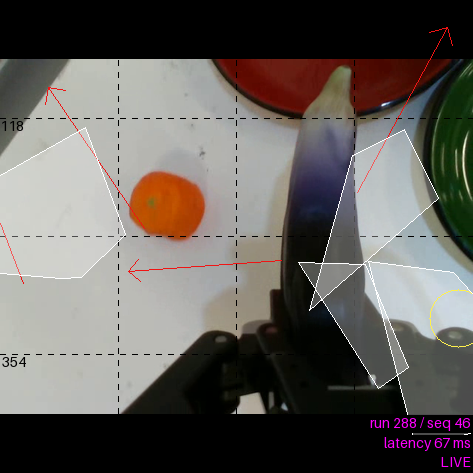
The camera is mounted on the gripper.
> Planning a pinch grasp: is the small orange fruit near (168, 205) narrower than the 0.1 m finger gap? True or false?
true
